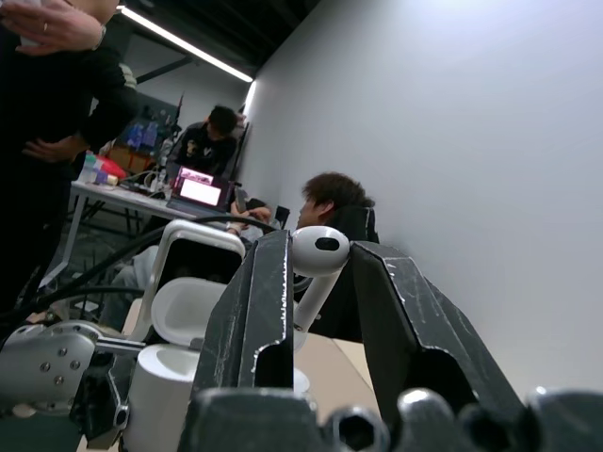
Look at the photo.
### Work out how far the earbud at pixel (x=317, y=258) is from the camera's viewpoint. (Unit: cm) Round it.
Roughly 10 cm from the viewpoint.

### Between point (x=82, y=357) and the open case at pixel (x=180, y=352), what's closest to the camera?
The open case at pixel (x=180, y=352), I think.

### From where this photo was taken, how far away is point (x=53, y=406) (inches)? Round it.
Maybe 9 in.

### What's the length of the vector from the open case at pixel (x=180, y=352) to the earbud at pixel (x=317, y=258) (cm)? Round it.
10 cm or so.

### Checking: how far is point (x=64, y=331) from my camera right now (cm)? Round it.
I'd estimate 23 cm.

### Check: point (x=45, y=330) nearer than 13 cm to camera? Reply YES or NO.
NO

